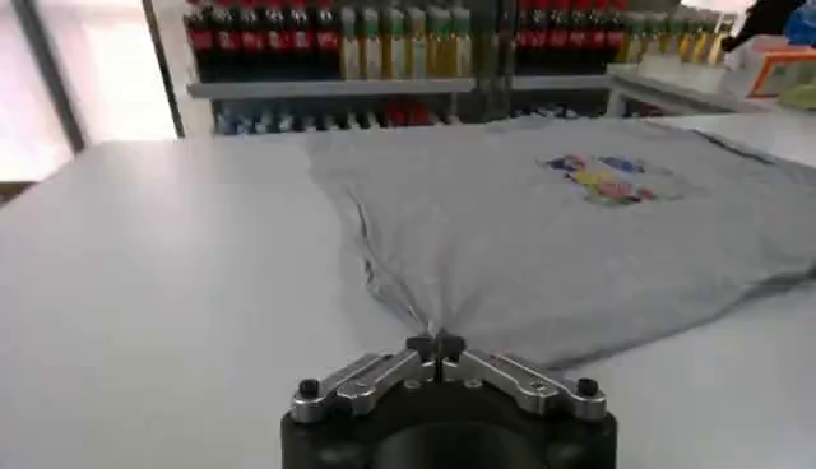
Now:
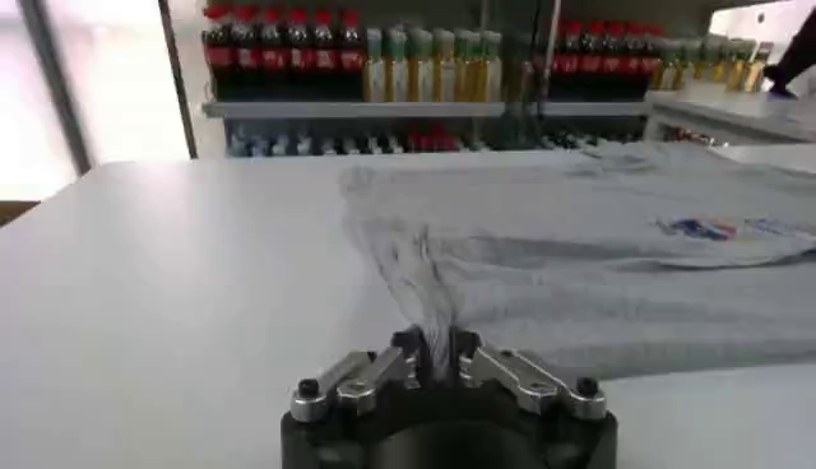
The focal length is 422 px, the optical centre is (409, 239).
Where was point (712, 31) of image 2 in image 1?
[682, 3]
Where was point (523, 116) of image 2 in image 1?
[492, 91]
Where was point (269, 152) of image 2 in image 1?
[253, 130]
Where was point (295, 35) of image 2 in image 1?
[272, 17]
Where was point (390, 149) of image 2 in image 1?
[368, 125]
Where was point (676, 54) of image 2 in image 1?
[642, 27]
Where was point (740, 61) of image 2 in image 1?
[704, 33]
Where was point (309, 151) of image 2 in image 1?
[291, 128]
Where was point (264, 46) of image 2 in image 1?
[243, 28]
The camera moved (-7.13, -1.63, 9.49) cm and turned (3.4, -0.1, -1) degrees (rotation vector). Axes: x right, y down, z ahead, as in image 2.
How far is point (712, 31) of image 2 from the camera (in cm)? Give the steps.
Same point in image 1: (682, 3)
Lens distortion: small
Corrected for the turn = (682, 3) rotated by (-3.4, 0.1, 1) degrees = (679, 39)
Disparity in x = 679 - 712 = -33 px
Pixels from centre = 679 - 409 = 270 px
Depth = (focal length · move right - pixels from centre · move ahead) / disparity = (422 · (-7.13) - 270 · 9.49) / (-33) = (-3008.86 - 2562.3) / (-33) = -5571.16 / (-33) = 168.8 cm
